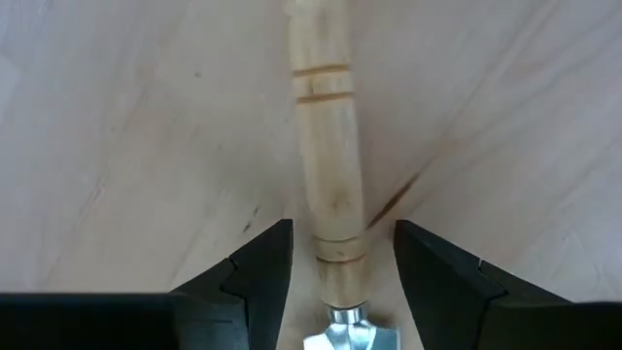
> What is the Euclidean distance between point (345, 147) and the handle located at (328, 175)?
10 mm.
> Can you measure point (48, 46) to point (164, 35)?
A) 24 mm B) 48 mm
B)
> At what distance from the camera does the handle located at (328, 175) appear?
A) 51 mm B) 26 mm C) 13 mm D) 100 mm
D)
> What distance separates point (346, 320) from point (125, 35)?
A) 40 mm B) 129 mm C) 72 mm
B)
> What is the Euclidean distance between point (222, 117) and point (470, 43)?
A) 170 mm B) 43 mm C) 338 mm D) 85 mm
D)
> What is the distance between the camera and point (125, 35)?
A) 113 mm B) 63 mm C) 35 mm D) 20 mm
A)
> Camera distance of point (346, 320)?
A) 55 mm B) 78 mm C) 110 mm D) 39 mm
C)
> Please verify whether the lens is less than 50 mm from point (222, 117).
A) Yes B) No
B)
